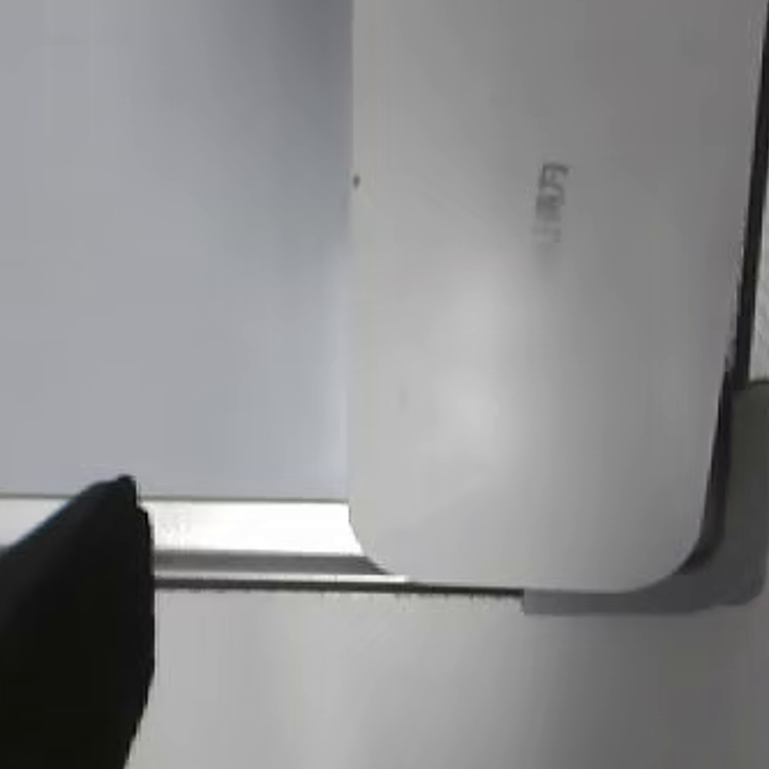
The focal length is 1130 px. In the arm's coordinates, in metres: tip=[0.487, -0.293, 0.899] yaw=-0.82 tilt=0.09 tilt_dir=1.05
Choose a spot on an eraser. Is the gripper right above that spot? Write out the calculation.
Eraser: at (546, 183)
Where the gripper would land: (484, 324)
Offset right in the image: about 0.009 m
Offset up in the image: about 0.023 m
Image right, in the arm's axes = (cos(yaw), sin(yaw)) = (cos(-0.82), sin(-0.82)) = (0.682, -0.731)
Image up, in the arm's axes = (-sin(yaw), cos(yaw)) = (0.731, 0.682)
Move = offset right * image right + offset up * image up = 0.009 * (0.682, -0.731) + 0.023 * (0.731, 0.682) = (0.023, 0.009) m
Target = tip + move = (0.487, -0.293) + (0.023, 0.009) = (0.510, -0.284) m
Length of the move = sqrt(0.023^2 + 0.009^2) = 0.025 m
Lined up (within 0.02 m)? 0.025 >= 0.02, so no
